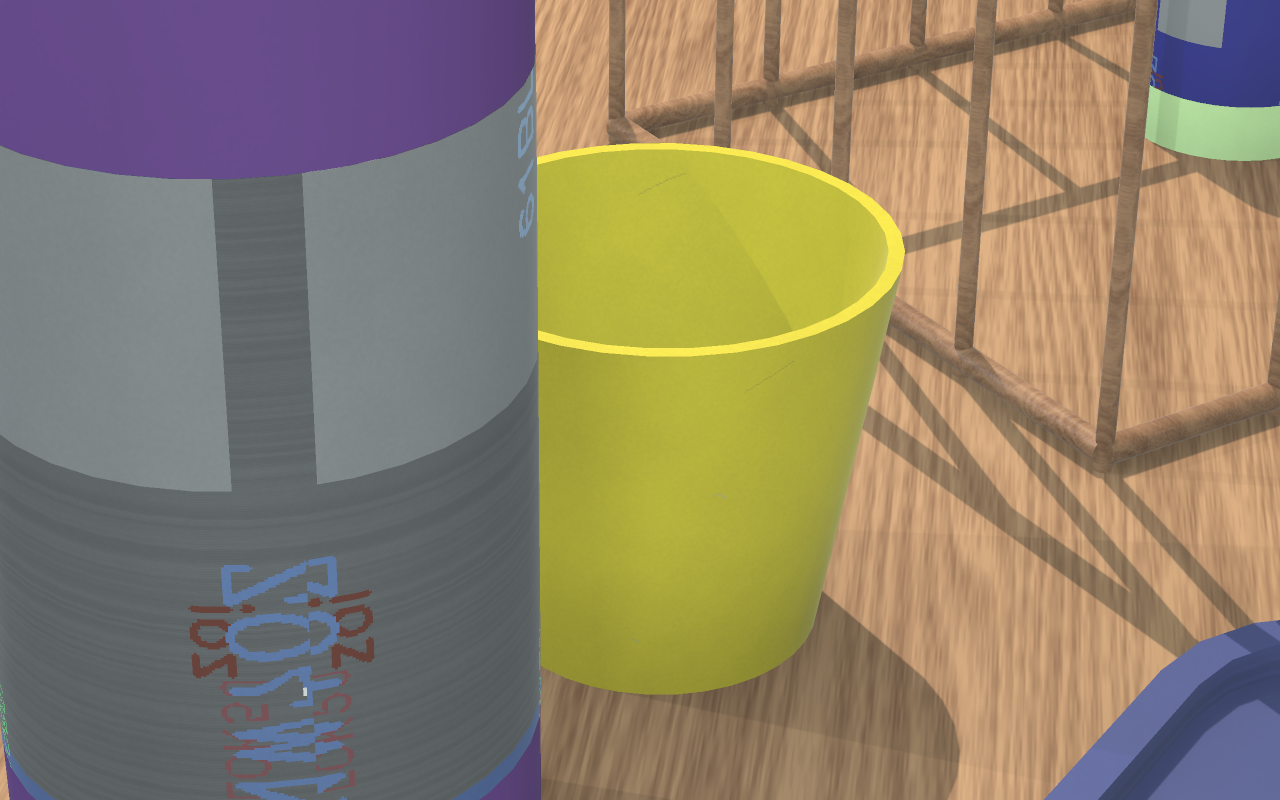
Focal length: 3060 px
The camera's distance to the surface at (898,88) is greater than its distance to the surface at (332,523) by 15.4 inches.
The camera's distance to the cup at pixel (699,439) comes out to 21.2 inches.
Of the surface at (268,779) and the surface at (0,751), the one sitting further away is the surface at (0,751).
The surface at (815,405) lies at roughly 21.5 inches from the camera.
